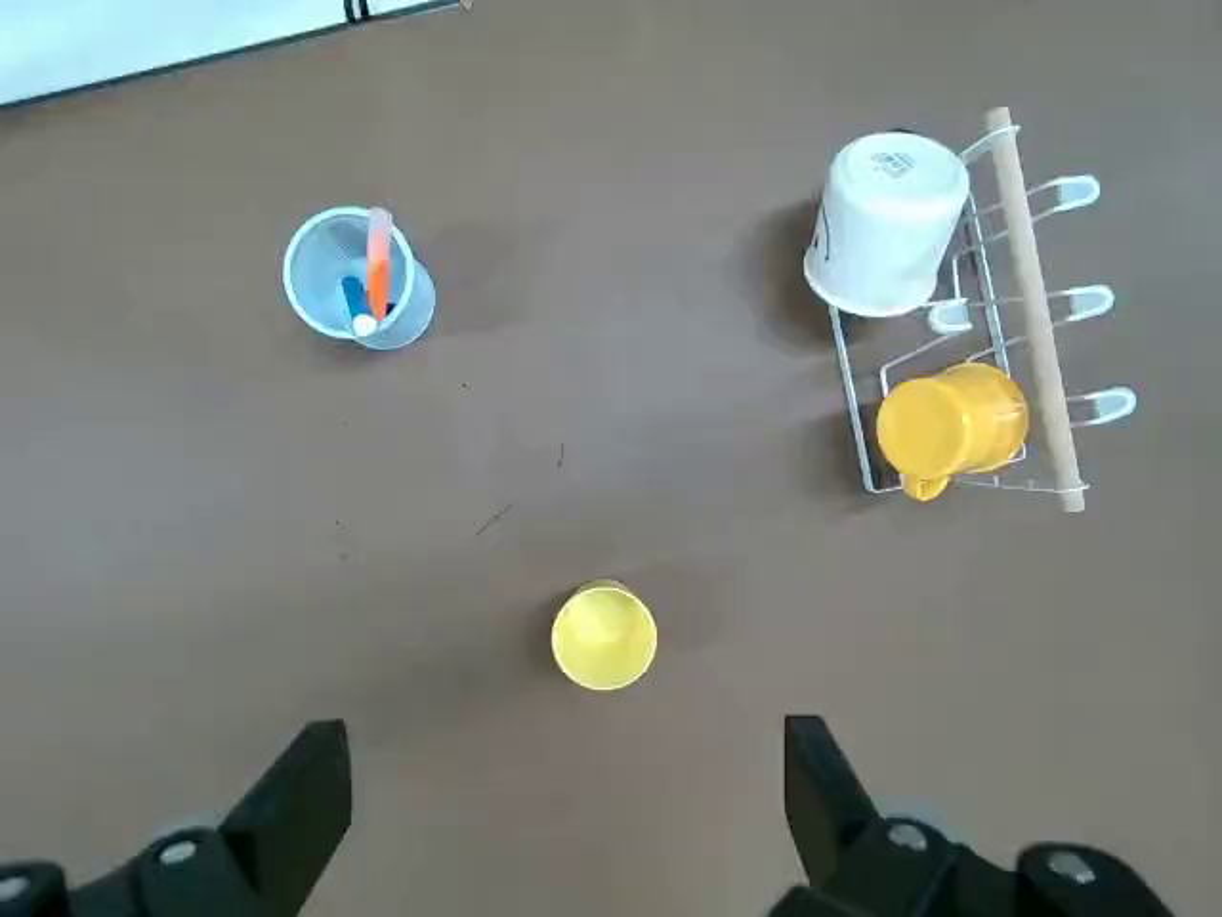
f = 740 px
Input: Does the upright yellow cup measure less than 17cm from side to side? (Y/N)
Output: Y.
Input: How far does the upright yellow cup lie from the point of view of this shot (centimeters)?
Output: 60.9
